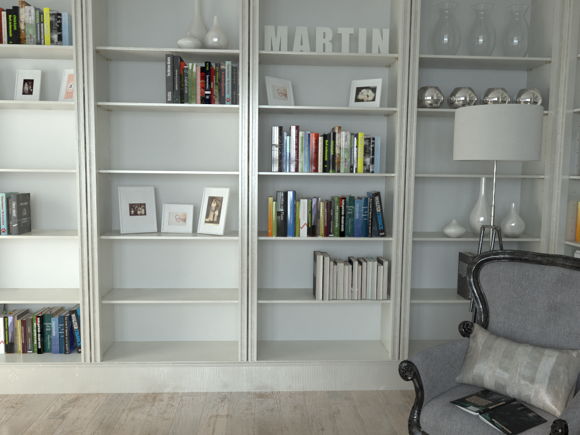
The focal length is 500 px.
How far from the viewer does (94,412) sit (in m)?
2.90

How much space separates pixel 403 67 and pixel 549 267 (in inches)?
56.9

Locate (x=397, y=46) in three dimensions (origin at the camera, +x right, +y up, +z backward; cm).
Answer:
(69, 108, -319)

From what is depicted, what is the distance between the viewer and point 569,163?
123 inches

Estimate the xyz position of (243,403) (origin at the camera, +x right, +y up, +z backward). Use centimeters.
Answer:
(-28, -112, -303)

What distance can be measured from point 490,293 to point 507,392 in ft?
1.64

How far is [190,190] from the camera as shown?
11.3 feet

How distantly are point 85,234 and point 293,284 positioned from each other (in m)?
1.41

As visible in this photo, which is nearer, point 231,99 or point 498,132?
point 498,132

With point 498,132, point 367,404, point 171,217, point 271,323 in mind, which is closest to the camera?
point 498,132

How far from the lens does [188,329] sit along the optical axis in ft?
11.6

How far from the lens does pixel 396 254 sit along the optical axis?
3.17 m

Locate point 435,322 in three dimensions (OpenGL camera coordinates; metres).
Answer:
(1.05, -0.75, -3.62)

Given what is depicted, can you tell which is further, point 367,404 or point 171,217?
point 171,217

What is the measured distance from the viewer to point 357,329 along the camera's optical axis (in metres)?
3.59

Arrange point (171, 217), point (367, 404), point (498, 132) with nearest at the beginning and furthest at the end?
1. point (498, 132)
2. point (367, 404)
3. point (171, 217)

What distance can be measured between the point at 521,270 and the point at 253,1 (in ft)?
6.91

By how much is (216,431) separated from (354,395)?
92 centimetres

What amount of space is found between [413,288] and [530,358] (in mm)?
1446

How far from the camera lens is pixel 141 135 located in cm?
338

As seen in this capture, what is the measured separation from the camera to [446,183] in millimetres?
3524

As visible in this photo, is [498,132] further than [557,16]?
No

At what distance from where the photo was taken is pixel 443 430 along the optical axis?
2.12 metres
